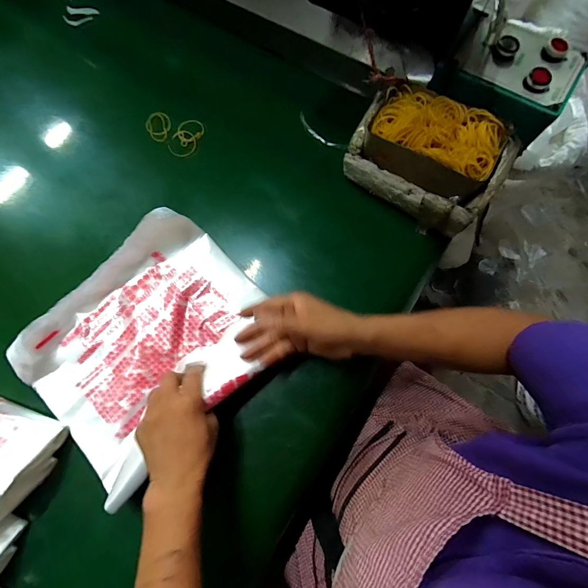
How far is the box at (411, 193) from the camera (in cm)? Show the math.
Edge pixels: (350, 138), (497, 191)
Physical size ≈ 22.1 cm
Size in pixels = √((497 - 350)² + (191 - 138)²) = 156 px
Focal length ≈ 310 px
Distance from the camera = focal length × physical size / size in pixels = 310 × 22.1 / 156 = 43.9 cm
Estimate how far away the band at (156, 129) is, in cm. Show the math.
Edge pixels: (158, 111), (158, 143)
Physical size ≈ 5.2 cm
Size in pixels = 143 - 111 = 32 px
Distance from the camera = focal length × physical size / size in pixels = 310 × 5.2 / 32 = 50.4 cm
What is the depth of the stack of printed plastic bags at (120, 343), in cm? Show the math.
Edge pixels: (64, 425), (234, 263)
Physical size ≈ 29.5 cm
Size in pixels = √((234 - 64)² + (425 - 263)²) = 235 px
Distance from the camera = focal length × physical size / size in pixels = 310 × 29.5 / 235 = 38.9 cm
